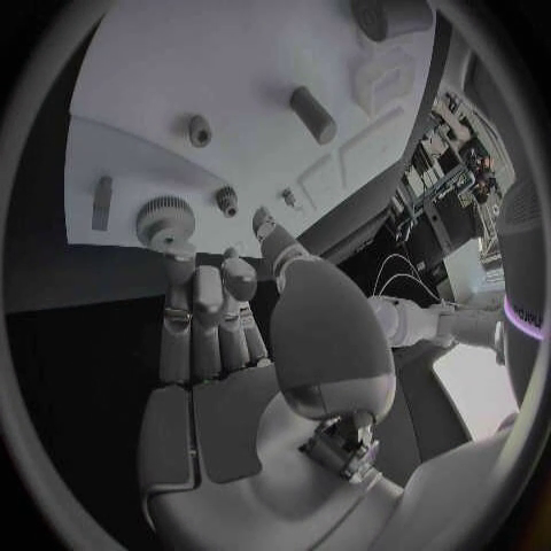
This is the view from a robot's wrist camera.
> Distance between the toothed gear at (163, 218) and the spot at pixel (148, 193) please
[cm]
The spot at pixel (148, 193) lies at a distance from the toothed gear at (163, 218) of about 2.4 cm.
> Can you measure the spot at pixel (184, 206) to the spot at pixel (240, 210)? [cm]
From the spot at pixel (184, 206) to the spot at pixel (240, 210) it is 7.6 cm.
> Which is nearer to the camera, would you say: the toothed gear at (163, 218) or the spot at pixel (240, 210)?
Measured from the camera, the closer of the toothed gear at (163, 218) and the spot at pixel (240, 210) is the toothed gear at (163, 218).
